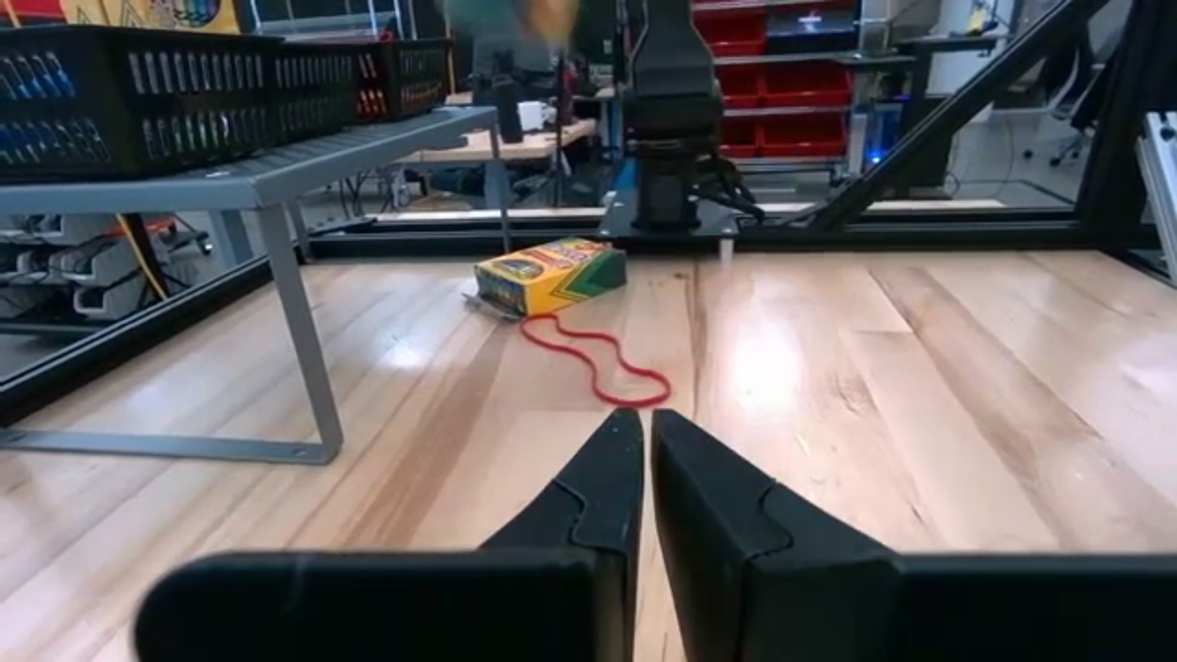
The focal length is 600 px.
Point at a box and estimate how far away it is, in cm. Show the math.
Pixel: (541, 278)
Opposite edges: (479, 295), (625, 257)
Apparent span = sqrt((625 - 479)**2 + (295 - 257)**2) = 151 px
Actual span ~ 11.8 cm
Depth = focal length * actual span / apparent span = 600 * 11.8 / 151 = 46.9 cm
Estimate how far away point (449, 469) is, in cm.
27.9
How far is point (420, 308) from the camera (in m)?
0.467
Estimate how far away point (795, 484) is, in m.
0.256
